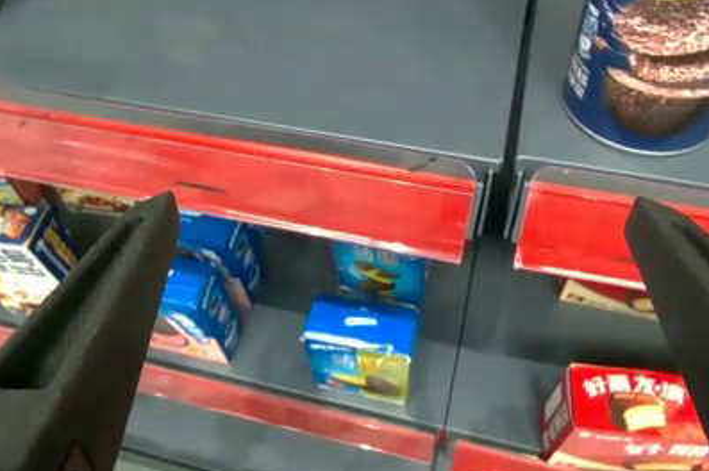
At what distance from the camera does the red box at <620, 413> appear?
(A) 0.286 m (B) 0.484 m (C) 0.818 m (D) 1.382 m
(B)
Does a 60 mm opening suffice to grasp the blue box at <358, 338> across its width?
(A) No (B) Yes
(A)
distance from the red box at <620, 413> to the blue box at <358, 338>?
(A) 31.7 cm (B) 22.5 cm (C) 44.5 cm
(B)
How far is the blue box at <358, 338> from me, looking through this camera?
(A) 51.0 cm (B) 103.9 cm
(A)
